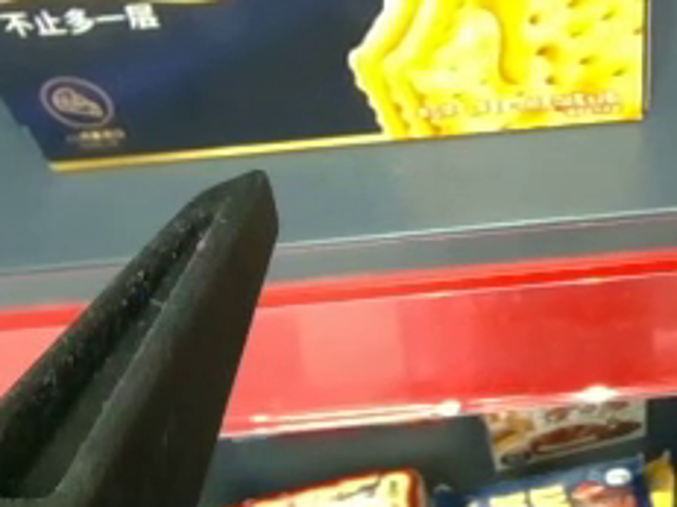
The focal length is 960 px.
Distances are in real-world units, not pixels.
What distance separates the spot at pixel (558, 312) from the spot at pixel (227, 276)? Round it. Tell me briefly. Looks like 5 inches.
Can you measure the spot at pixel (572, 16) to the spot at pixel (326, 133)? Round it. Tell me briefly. Somewhere around 3 inches.
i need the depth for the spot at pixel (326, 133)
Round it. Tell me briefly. Around 10 inches.
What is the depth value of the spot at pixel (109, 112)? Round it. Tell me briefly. 10 inches from the camera.
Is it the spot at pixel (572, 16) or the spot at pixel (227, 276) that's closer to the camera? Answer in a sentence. The spot at pixel (227, 276) is nearer.
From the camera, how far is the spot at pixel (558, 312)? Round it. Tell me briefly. Close to 9 inches.
